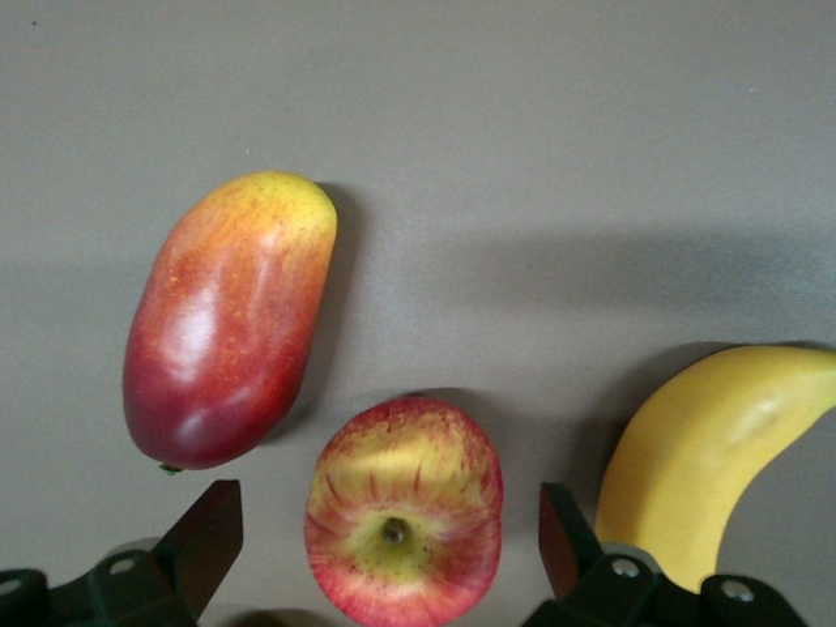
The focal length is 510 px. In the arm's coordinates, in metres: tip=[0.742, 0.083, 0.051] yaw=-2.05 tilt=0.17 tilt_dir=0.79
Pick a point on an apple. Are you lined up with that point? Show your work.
Apple: pixel (404, 511)
Spot straight below the gripper: (390, 510)
Gap right in the image: about 0.008 m
Gap up in the image: about 0.005 m
Image right, in the arm's axes = (cos(yaw), sin(yaw)) = (cos(-2.05), sin(-2.05)) = (-0.461, -0.887)
Image up, in the arm's axes = (-sin(yaw), cos(yaw)) = (0.887, -0.461)
Move = gap right * image right + gap up * image up = 0.008 * (-0.461, -0.887) + 0.005 * (0.887, -0.461) = (0.001, -0.009) m
New position = tip + move = (0.742, 0.083) + (0.001, -0.009) = (0.743, 0.074) m
Distance to move = sqrt(0.001^2 + (-0.009)^2) = 0.009 m
Lined up (within 0.02 m)? 0.009 < 0.02, so yes
